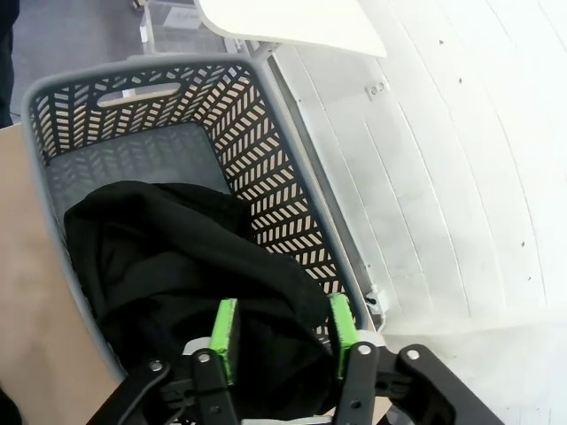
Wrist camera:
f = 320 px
(1) Can you see a black garment?
Solution: Yep
(2) Could you estimate how far the spot at pixel (x=356, y=144) is from the camera? Give it in inches. A rough figure will do. Spell it out.
Solution: Sixty inches
(3) How far apart are the spot at pixel (x=501, y=225) and the spot at pixel (x=44, y=226) in real space, point to point? Give it in inches. A rough figure will do. Spell it out.
Solution: Fifty-seven inches
